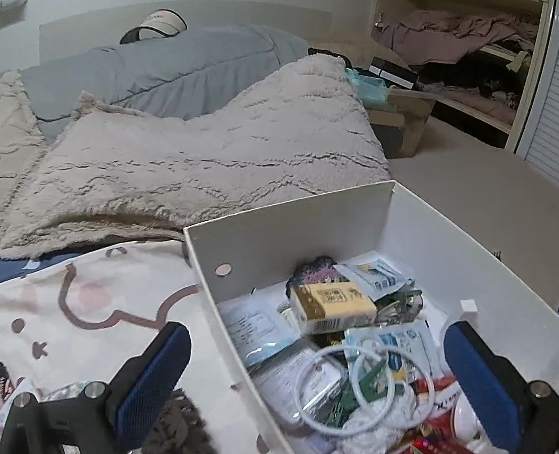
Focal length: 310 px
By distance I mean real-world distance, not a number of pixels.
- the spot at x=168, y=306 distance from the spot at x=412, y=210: 12.0 inches
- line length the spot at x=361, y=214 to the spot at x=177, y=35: 27.3 inches
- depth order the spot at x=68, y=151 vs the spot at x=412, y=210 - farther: The spot at x=68, y=151
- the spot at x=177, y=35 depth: 26.1 inches
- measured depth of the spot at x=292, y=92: 19.5 inches
